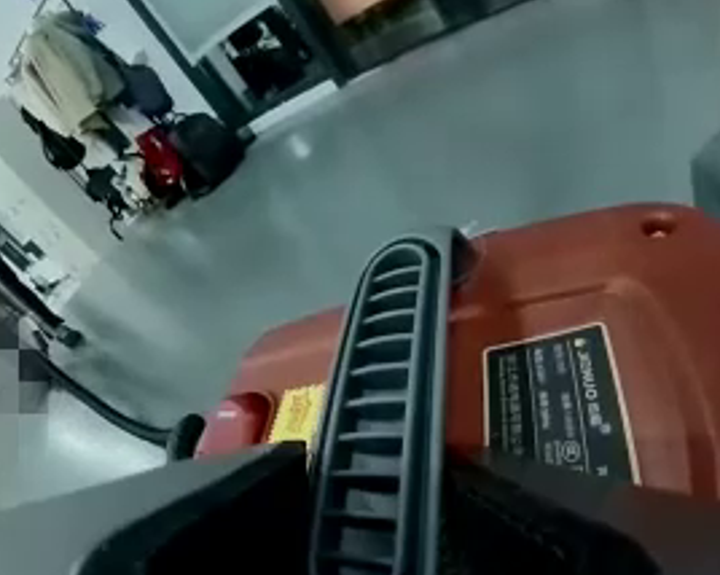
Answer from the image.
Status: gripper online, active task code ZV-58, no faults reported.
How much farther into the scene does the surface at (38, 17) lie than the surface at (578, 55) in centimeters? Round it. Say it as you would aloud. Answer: sixty-four centimetres
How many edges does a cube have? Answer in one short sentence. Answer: A cube has twelve edges.
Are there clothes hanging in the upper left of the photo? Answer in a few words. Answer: Yes, there are.
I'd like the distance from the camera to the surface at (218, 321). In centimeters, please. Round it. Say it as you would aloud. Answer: one hundred eighteen centimetres
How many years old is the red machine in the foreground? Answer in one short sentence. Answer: I can't tell its age from the photo.
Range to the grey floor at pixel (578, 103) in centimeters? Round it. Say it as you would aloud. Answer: ninety-four centimetres
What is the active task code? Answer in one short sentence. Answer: The active task code is ZV-58.
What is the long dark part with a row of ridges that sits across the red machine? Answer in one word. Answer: Handle
